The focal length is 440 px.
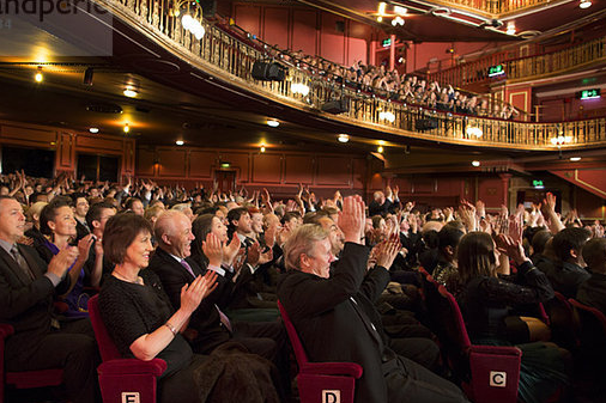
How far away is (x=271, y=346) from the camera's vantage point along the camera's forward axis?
2.28 meters

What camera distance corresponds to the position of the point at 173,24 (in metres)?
5.92

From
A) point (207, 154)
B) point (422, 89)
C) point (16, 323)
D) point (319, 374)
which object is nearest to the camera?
point (319, 374)

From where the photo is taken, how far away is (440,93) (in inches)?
528

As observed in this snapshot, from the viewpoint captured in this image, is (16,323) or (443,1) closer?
(16,323)

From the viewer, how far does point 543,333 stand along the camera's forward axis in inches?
112

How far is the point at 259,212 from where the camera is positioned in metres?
4.83

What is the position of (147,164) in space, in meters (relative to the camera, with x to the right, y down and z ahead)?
(-5.32, -1.27, 15.03)

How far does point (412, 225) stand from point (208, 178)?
1037 centimetres

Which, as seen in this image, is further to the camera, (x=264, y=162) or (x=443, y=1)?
(x=264, y=162)

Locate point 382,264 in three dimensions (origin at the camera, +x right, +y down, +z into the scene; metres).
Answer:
(0.39, 0.31, 2.19)

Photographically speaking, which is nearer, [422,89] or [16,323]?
[16,323]

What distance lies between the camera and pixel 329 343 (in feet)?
5.96

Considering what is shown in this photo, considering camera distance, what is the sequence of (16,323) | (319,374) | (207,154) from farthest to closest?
(207,154)
(16,323)
(319,374)

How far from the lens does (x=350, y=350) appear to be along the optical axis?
1812 mm

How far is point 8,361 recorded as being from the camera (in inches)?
80.7

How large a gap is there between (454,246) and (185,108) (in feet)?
24.9

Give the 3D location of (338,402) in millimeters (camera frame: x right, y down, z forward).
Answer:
(139, 798, 1748)

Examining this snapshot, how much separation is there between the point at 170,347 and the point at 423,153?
44.9 ft

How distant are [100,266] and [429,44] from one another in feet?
55.8

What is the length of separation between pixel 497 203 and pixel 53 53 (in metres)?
12.8

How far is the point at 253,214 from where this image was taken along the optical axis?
4592 mm

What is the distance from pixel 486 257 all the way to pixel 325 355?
1.14 meters
